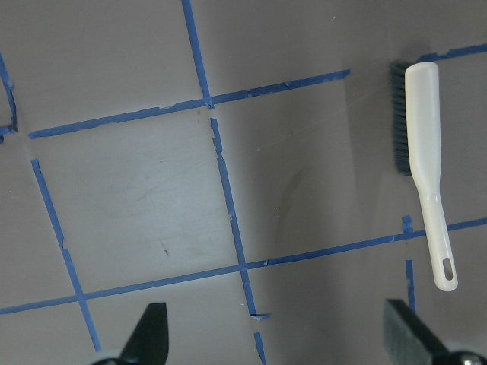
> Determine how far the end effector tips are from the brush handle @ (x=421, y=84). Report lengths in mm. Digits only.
357
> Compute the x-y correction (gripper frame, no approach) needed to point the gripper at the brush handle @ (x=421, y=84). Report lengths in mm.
right: 192, up: 146
